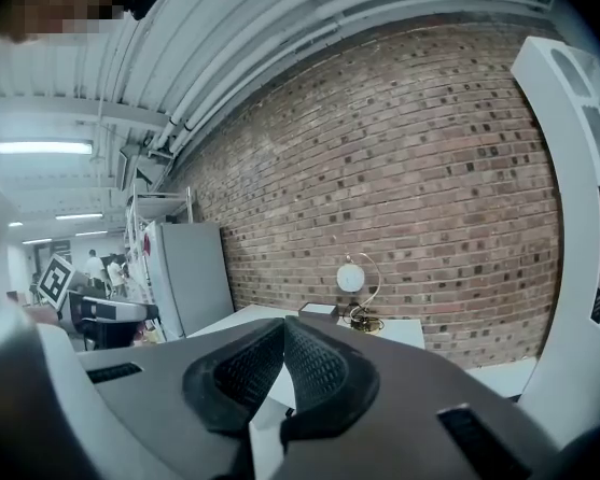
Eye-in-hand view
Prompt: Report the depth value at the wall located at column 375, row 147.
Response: approximately 72.5 cm

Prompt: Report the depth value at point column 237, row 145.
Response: approximately 120.5 cm

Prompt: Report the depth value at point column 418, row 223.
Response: approximately 67.7 cm

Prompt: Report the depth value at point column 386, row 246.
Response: approximately 76.6 cm

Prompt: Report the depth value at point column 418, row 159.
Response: approximately 63.4 cm

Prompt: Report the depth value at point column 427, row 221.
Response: approximately 65.5 cm

